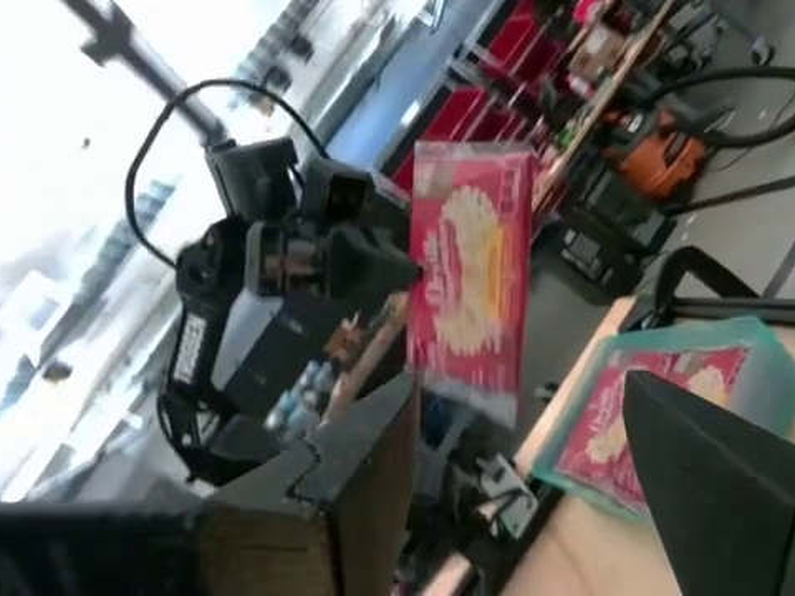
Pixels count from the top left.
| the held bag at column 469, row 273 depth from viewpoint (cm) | 36.1 |
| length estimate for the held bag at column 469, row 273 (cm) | 17.4 |
